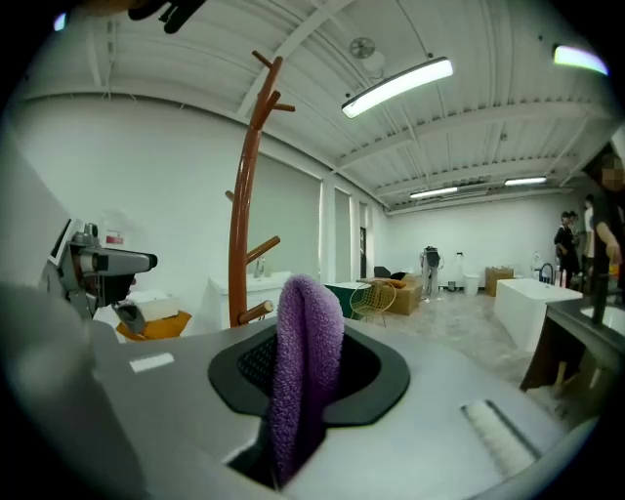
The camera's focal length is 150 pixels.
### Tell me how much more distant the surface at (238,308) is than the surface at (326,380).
Close to 0.17 m.

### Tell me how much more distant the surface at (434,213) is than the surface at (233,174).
Close to 1.79 m.

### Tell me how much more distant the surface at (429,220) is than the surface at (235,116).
Close to 2.09 m.

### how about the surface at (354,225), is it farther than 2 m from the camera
yes

